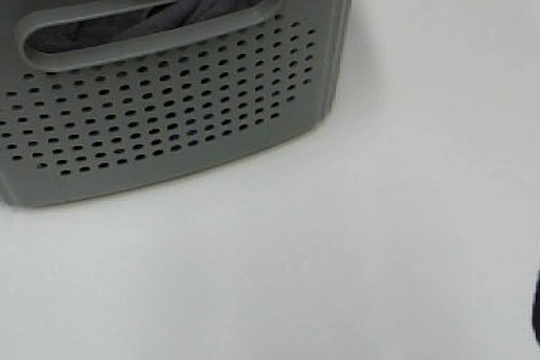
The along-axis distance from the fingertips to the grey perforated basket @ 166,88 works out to 9.2 in.
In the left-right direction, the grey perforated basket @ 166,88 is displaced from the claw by 1.8 in left.
